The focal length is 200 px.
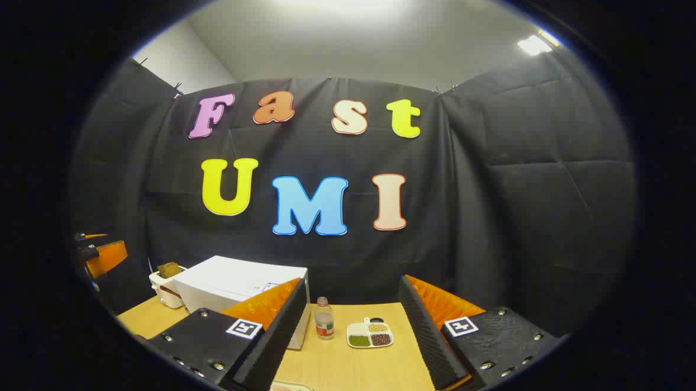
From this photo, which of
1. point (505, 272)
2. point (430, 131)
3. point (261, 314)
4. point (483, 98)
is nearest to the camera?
point (261, 314)

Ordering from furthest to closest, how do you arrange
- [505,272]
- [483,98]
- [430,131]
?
[430,131], [483,98], [505,272]

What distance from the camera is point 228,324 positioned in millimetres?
57

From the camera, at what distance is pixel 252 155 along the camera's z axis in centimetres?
83.3

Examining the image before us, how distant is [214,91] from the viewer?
81.3cm

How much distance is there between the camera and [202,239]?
2.498 ft

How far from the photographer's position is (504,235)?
0.578 metres

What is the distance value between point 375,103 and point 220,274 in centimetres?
113.9

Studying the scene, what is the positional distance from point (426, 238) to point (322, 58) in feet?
7.382

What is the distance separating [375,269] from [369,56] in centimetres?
230.7

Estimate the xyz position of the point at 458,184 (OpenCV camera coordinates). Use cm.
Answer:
(53.0, -6.5, 80.6)

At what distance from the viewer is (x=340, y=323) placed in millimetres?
572

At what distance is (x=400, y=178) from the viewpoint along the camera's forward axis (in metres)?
0.899

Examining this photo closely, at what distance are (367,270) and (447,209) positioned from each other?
20.74 inches

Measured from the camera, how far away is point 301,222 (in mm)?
846

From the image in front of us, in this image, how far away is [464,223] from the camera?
2.429 ft

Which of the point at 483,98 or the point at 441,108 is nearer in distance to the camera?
the point at 483,98

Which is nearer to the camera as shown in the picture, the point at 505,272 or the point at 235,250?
the point at 505,272

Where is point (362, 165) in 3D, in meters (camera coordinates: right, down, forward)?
(0.069, -0.163, 0.895)

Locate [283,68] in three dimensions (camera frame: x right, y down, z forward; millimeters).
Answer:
(-755, -1684, 1662)

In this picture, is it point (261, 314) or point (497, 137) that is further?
point (497, 137)

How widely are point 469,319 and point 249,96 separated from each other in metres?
1.246

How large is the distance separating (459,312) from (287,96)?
44.96 inches
